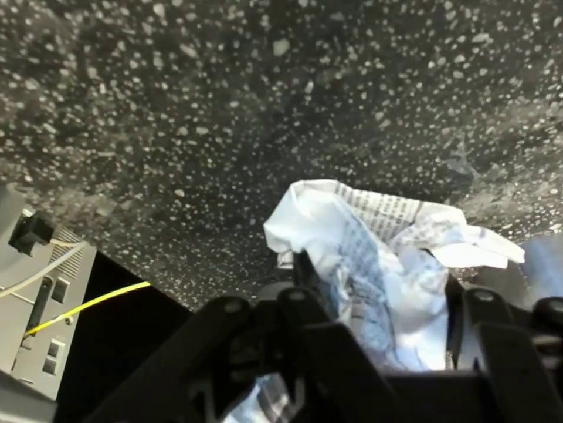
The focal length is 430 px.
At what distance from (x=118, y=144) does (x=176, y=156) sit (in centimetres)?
2.0

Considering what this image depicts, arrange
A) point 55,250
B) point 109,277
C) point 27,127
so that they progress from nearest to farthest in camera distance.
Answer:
1. point 27,127
2. point 55,250
3. point 109,277

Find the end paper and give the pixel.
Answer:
[377, 269]

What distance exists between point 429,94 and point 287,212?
0.065 m

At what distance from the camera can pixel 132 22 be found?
116 mm

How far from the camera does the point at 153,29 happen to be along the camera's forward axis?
11.8 cm

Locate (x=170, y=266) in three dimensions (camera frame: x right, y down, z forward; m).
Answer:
(-0.053, 0.027, 0.208)

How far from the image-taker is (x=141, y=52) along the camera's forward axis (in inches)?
4.83

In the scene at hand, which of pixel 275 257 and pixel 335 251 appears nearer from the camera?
pixel 335 251

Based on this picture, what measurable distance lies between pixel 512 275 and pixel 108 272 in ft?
2.036

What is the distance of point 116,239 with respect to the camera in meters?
0.190

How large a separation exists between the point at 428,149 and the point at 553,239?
94mm

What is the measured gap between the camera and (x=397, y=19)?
0.119 metres

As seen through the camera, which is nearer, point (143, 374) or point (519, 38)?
point (143, 374)

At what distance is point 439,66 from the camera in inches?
5.13

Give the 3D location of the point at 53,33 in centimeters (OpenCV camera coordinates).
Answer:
(-6.2, -4.8, 11.7)

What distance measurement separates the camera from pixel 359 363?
0.084 metres

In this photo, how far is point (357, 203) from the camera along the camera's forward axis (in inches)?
6.53
